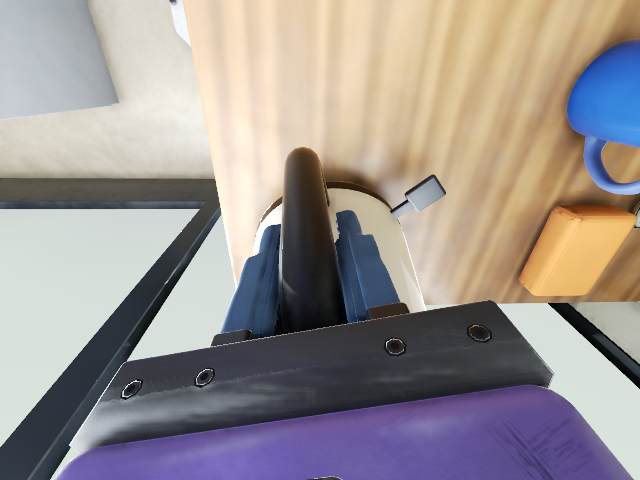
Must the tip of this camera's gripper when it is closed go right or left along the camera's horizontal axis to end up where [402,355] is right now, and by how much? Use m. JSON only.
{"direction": "right", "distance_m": 0.021}

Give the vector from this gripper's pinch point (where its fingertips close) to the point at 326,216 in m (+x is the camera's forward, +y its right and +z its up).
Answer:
(-0.033, 0.006, 0.010)

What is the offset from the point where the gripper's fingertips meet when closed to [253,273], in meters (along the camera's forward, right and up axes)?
(-0.044, -0.024, -0.014)

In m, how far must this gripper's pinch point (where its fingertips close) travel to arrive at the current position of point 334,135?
0.143

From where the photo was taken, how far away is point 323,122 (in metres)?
0.250

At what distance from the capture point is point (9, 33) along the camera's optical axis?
0.633 m

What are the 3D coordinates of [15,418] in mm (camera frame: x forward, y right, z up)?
(365, -410, -240)

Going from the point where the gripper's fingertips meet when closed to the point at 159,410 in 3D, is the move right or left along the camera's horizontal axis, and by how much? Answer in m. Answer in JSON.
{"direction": "left", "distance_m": 0.030}

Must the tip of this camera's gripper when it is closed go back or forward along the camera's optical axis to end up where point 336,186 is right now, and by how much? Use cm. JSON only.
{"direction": "forward", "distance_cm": 8.7}

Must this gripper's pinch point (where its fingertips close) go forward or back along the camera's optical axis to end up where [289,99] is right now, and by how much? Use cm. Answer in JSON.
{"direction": "forward", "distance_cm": 8.6}

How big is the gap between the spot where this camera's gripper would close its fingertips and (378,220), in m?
0.087

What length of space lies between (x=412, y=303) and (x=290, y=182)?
0.365 ft

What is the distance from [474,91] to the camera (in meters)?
0.242

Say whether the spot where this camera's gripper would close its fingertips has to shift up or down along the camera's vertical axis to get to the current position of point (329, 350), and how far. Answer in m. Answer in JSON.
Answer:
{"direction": "down", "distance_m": 0.025}

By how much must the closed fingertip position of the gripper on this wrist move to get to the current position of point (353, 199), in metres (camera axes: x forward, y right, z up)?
(0.076, 0.032, 0.034)

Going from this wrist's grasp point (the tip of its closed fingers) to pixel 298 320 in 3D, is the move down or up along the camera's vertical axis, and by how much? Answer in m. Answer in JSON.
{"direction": "down", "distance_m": 0.027}

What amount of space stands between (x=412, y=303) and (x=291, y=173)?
0.113 m

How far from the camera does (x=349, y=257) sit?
10.7cm

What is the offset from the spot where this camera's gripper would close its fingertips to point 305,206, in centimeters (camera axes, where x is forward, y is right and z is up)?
(-3.5, -0.3, 1.4)

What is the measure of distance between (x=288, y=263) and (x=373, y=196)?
0.168 m
